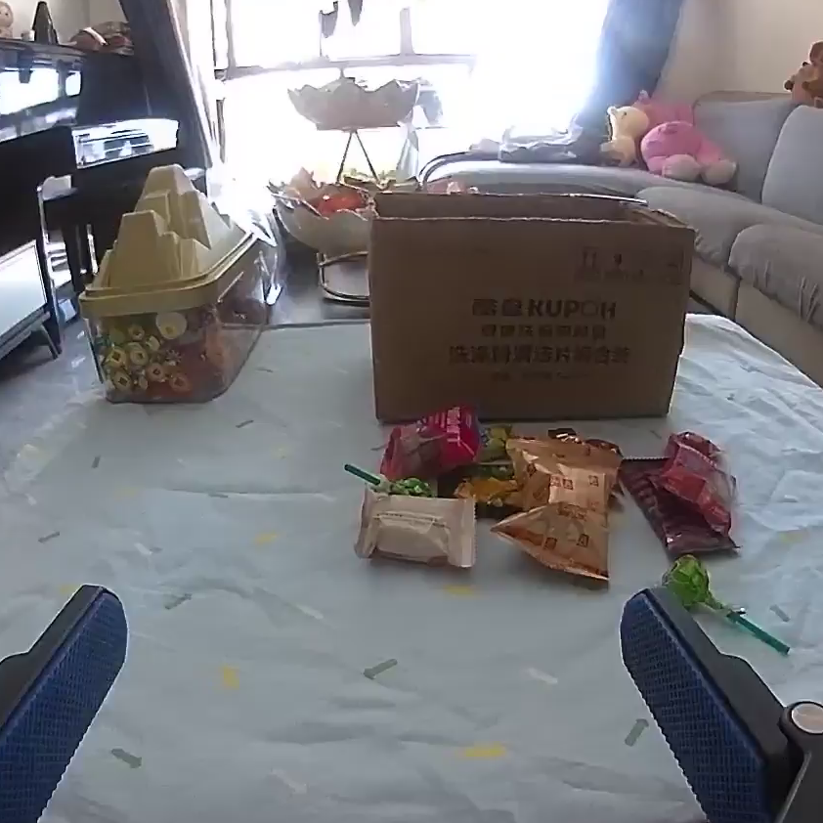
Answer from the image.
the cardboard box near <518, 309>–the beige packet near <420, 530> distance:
177 mm.
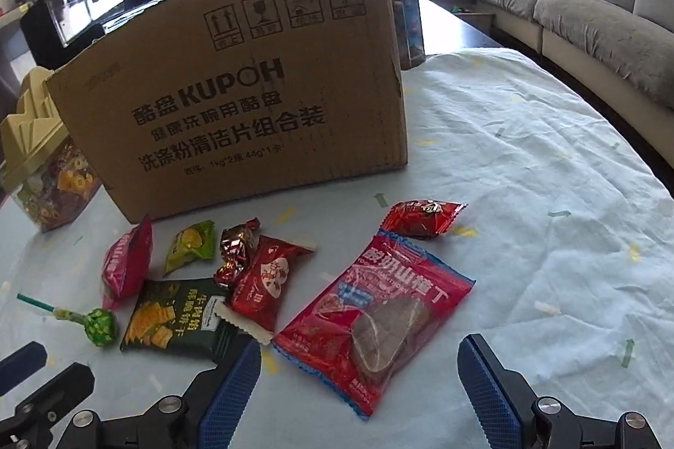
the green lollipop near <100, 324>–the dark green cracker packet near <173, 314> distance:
60 mm.
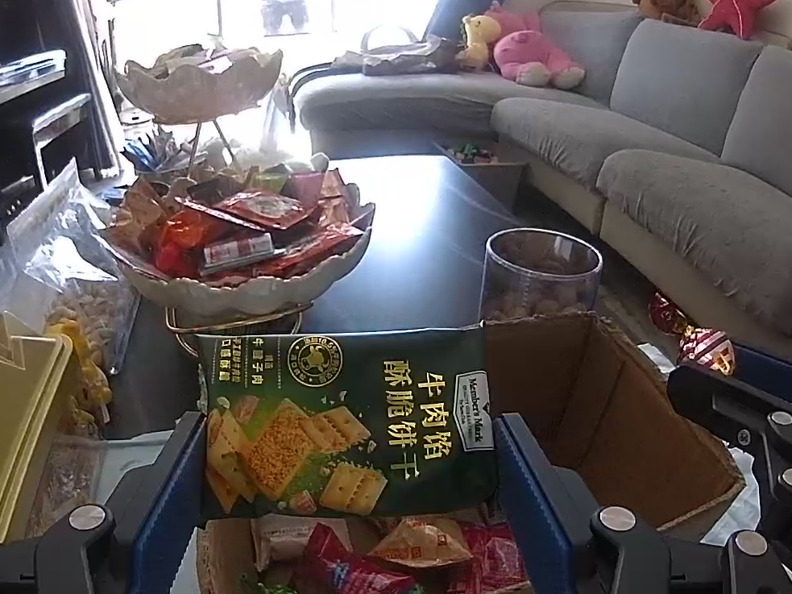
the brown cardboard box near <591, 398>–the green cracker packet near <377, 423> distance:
230 mm.
